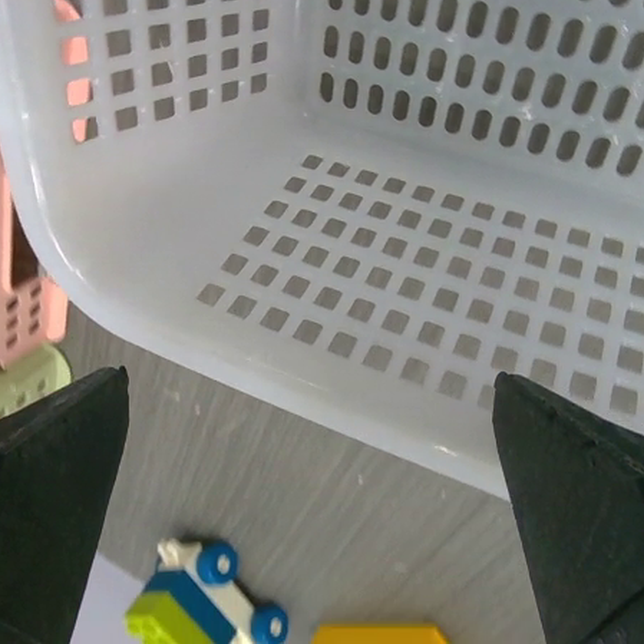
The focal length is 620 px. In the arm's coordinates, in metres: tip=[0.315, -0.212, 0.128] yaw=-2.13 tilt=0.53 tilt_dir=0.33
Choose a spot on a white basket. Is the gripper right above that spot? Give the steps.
White basket: pixel (435, 171)
Where the gripper would land: (349, 324)
Error right in the image ≈ 0.002 m
Error up in the image ≈ 0.020 m
Image right, in the arm's axes = (cos(yaw), sin(yaw)) = (cos(-2.13), sin(-2.13)) = (-0.531, -0.848)
Image up, in the arm's axes = (-sin(yaw), cos(yaw)) = (0.848, -0.531)
Move = error right · image right + error up · image up = 0.002 · (-0.531, -0.848) + 0.020 · (0.848, -0.531) = (0.016, -0.012) m
Goal = tip + move = (0.315, -0.212) + (0.016, -0.012) = (0.331, -0.224) m
Distance to move = √(0.016² + (-0.012)²) = 0.02000 m
Lined up (within 0.02 m)? 0.02000 ≥ 0.02, so no
